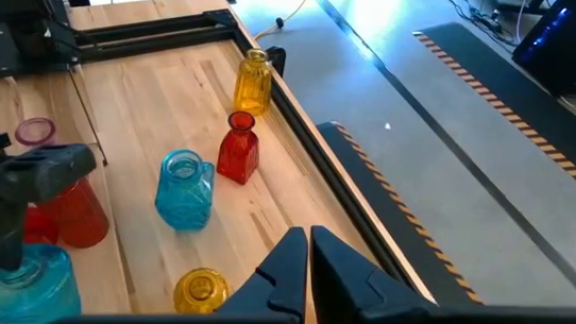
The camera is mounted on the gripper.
From this photo, how wide is the red vase near (238,154)? Give it in centimetres. Number only.
5.3
As seen in the photo, which lies farther from the camera: the striped strip near (528,132) or the red vase near (238,154)?
striped strip
Camera-to-black frame rail near (120,41) range? Give it in centimetres. Number only.
67.4
